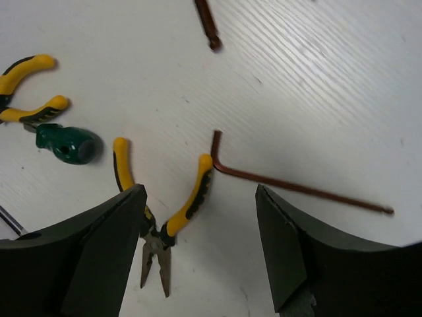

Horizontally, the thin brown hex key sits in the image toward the right.
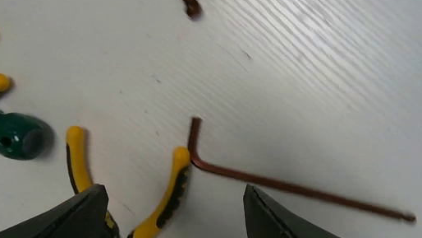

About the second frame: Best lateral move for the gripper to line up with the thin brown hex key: right.
